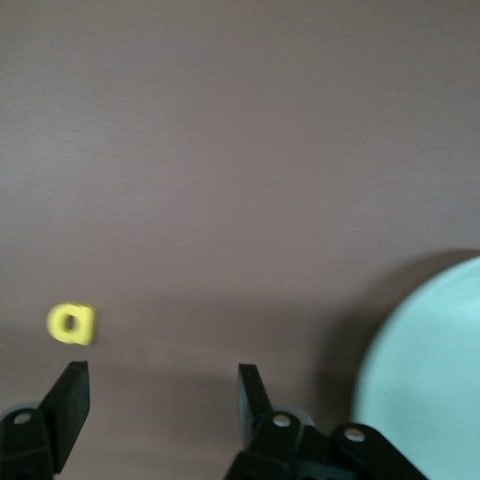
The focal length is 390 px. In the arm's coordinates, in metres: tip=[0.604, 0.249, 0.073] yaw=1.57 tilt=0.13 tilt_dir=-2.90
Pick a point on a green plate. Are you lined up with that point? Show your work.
Green plate: pixel (433, 377)
Spot straight below the gripper: (176, 336)
Gap right in the picture ≈ 0.157 m
Gap up in the picture ≈ -0.026 m
Picture right, in the arm's axes = (cos(yaw), sin(yaw)) = (cos(1.57), sin(1.57)) = (0.001, 1.000)
Picture up, in the arm's axes = (-sin(yaw), cos(yaw)) = (-1.000, 0.001)
Move = gap right × picture right + gap up × picture up = 0.157 × (0.001, 1.000) + (-0.026) × (-1.000, 0.001) = (0.026, 0.157) m
Goal = tip + move = (0.604, 0.249) + (0.026, 0.157) = (0.630, 0.406) m
Length of the move = √(0.026² + 0.157²) = 0.159 m
Lined up (within 0.02 m)? 0.159 ≥ 0.02, so no
